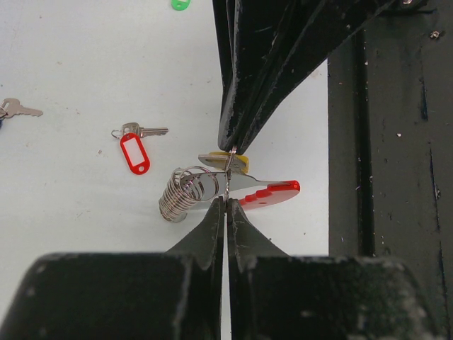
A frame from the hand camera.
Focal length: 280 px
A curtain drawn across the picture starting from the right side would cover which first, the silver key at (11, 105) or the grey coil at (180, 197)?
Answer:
the grey coil
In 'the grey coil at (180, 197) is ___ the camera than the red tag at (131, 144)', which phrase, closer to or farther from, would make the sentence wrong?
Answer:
farther from
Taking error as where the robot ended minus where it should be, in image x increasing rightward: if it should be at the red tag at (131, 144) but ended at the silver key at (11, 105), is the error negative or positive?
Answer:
negative
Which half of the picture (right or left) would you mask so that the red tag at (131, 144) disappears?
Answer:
left
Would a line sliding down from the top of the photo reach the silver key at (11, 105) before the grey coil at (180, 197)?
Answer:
yes
